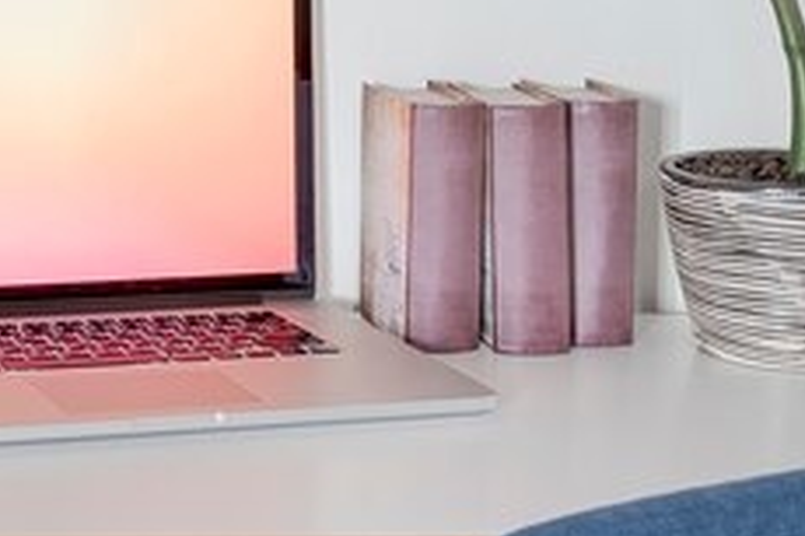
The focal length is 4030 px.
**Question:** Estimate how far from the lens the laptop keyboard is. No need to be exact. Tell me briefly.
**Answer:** Depth: 2.3 m.

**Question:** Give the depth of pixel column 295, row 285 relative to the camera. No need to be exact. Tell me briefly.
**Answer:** 2.4 m from the camera.

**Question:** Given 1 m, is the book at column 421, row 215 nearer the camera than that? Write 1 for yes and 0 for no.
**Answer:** 0

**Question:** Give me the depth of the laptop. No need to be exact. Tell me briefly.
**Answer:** 2.4 m from the camera.

